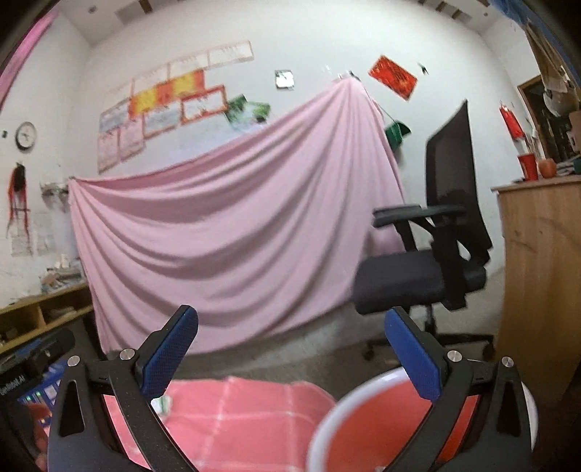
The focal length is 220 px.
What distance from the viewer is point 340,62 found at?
1.01 m

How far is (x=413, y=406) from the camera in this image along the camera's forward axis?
0.23m

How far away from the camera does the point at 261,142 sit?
3.212 feet

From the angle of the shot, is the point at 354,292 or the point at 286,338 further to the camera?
the point at 286,338

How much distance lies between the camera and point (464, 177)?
0.46 meters

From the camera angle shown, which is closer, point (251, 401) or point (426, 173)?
point (251, 401)

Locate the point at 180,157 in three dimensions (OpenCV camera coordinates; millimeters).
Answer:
(-560, -443, 993)

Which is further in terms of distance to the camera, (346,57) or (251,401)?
(346,57)

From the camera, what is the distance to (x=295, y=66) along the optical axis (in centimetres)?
100.3

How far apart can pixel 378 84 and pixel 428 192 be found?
0.82 meters

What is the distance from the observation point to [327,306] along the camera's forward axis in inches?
40.31

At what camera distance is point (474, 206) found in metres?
0.42

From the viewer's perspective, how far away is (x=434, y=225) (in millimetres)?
408

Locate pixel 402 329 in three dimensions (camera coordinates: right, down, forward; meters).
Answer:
(0.053, 0.040, 0.088)

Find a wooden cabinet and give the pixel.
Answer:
(541, 268)

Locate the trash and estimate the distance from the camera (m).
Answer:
(163, 403), 0.255 m

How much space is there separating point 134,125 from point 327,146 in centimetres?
113.0

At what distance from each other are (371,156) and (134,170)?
127.0cm

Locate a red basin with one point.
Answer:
(367, 428)

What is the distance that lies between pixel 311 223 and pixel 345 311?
486mm
